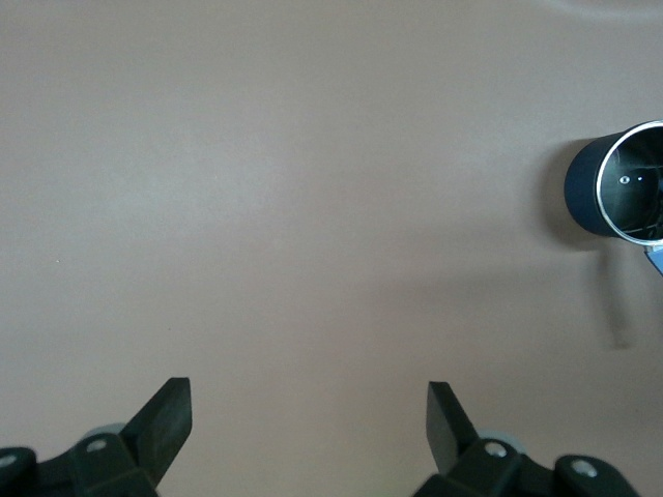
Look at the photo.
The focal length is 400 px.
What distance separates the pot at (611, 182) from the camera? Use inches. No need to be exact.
25
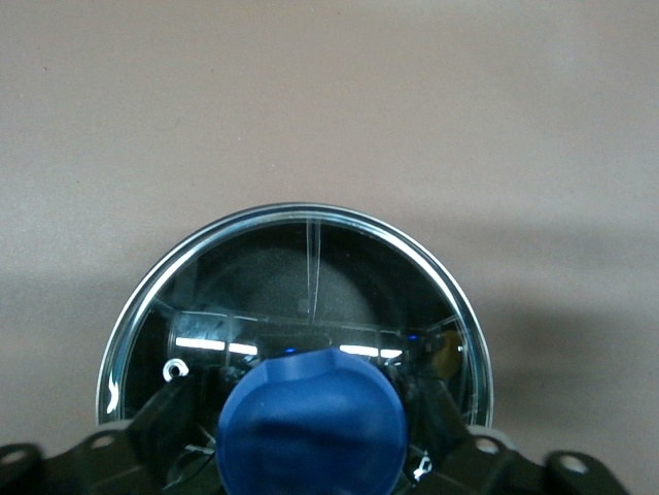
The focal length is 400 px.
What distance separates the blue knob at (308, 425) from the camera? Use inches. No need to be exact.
5
